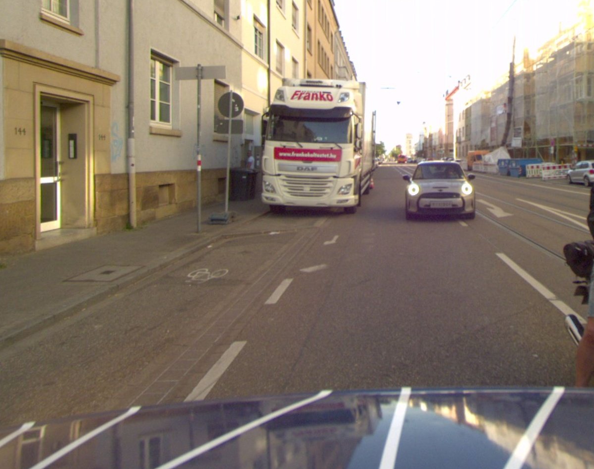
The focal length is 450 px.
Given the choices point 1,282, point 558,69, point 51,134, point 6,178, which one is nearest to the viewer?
point 1,282

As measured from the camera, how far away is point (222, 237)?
31.8 ft

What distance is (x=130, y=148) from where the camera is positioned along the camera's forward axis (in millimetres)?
9956

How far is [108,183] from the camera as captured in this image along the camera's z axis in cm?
958

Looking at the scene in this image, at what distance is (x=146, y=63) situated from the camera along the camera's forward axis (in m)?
10.5

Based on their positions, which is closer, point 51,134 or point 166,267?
point 166,267

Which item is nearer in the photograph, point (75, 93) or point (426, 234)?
point (75, 93)

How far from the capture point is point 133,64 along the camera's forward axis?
395 inches

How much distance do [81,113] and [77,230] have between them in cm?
201

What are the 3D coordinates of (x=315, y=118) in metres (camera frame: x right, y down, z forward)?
(0.57, -2.92, 11.42)

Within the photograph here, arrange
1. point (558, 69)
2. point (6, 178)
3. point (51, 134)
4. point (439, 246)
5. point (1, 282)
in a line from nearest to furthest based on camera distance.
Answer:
point (1, 282), point (6, 178), point (439, 246), point (51, 134), point (558, 69)

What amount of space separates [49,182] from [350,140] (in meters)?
6.16

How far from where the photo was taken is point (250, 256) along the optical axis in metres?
8.30

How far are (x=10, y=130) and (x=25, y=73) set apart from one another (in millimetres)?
869

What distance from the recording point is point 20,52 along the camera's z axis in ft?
24.3

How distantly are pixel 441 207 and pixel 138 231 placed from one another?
21.3 ft

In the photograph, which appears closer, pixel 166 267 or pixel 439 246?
pixel 166 267

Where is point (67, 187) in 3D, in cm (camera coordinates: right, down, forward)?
(-376, -90, 898)

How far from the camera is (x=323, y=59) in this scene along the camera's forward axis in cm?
3641

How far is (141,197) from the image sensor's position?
10686 millimetres

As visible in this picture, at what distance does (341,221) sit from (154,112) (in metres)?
5.22

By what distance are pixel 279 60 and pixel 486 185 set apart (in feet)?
43.2

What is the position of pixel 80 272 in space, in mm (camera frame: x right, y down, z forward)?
(-2788, 439, 7284)
